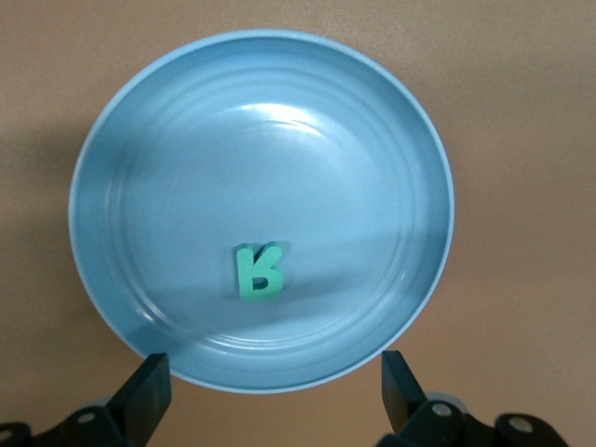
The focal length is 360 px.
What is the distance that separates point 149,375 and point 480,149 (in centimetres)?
20.7

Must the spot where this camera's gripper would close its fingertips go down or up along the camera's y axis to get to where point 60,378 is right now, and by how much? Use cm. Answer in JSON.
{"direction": "down", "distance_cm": 3.5}

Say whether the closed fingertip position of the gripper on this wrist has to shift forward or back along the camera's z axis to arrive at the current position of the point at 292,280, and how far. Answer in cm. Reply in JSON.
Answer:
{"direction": "forward", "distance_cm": 5.3}

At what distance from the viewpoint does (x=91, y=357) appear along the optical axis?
21.9 centimetres

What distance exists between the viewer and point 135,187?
0.608 feet

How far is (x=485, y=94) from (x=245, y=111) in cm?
13.6

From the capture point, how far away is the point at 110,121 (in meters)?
0.16

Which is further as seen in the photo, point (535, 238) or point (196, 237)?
point (535, 238)

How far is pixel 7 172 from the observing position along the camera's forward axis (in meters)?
0.18

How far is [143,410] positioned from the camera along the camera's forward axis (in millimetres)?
124

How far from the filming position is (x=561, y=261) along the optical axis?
0.25 meters

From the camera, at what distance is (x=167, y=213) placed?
194 mm

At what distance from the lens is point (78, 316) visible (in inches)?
8.27

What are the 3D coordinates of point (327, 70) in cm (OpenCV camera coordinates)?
(1.3, -7.5, 17.5)

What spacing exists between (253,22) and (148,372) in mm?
163

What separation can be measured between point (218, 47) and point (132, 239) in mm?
108

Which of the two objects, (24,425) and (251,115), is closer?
(24,425)

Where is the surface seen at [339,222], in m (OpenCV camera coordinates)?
(0.023, -0.002, 0.209)

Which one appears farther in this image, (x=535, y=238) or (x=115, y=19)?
(x=535, y=238)

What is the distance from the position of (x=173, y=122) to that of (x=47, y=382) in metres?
0.18

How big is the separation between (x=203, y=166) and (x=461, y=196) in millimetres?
154

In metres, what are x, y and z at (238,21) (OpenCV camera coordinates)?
(-0.030, -0.099, 0.175)

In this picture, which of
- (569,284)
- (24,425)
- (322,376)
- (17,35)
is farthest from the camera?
(569,284)

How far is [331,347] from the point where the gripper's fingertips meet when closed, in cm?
7.1

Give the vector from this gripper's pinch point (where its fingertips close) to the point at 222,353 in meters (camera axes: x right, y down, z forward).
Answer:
(-0.036, 0.018, 0.054)

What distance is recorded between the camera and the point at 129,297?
0.644 ft

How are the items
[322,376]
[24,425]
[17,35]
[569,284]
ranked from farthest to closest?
[569,284]
[322,376]
[17,35]
[24,425]
